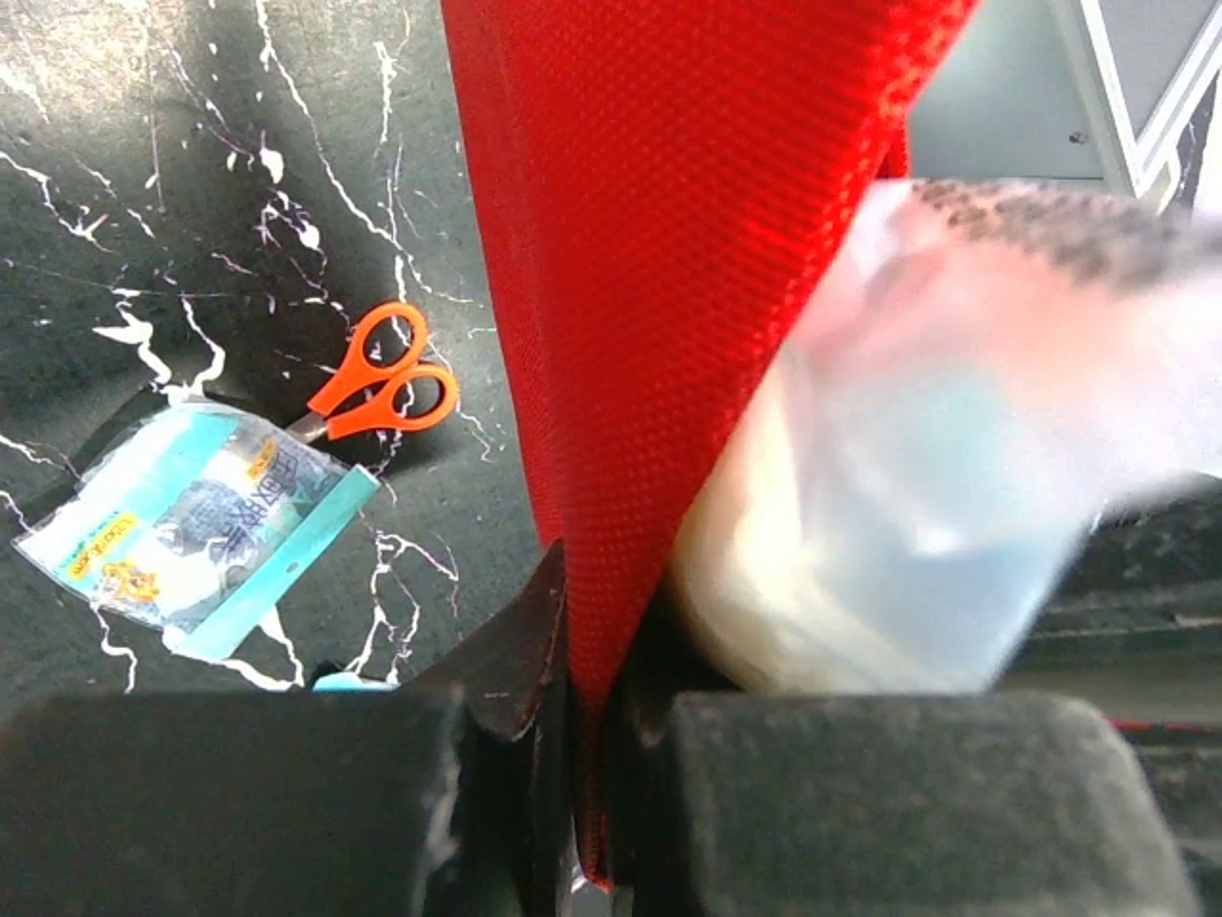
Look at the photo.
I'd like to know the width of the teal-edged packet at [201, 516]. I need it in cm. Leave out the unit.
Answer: 6.7
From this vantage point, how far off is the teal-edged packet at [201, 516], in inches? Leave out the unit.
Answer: 8.6
